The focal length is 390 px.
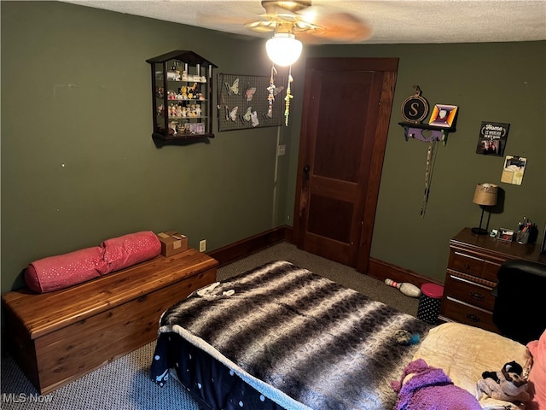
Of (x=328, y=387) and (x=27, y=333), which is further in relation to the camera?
(x=27, y=333)

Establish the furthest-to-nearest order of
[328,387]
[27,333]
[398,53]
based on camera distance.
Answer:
[398,53]
[27,333]
[328,387]

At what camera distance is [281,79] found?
4035mm

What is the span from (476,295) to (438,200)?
0.91 meters

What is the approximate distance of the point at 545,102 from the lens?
113 inches

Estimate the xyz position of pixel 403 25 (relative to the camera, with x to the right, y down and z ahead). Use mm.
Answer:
(781, -1071, 2311)

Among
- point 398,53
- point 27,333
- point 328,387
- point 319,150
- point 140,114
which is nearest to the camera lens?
point 328,387

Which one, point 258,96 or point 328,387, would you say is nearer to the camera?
point 328,387

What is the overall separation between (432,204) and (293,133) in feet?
5.47

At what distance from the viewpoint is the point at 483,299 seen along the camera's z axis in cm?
289

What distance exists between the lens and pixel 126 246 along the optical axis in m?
2.82

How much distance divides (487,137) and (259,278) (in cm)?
216

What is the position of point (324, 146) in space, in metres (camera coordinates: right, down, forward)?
(0.54, -0.61, 4.05)

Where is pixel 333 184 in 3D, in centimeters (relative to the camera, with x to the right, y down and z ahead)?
(63, -21, 407)

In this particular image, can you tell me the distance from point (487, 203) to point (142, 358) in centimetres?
278

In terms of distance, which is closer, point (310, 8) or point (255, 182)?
point (310, 8)

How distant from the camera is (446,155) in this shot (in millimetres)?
3342

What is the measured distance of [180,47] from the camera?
3033 mm

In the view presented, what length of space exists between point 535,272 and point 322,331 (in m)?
1.26

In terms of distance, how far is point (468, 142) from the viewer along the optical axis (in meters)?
3.22

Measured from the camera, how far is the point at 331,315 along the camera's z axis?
225 centimetres

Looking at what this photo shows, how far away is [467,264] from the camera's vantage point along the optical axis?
9.57 ft

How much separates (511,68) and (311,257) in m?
2.53
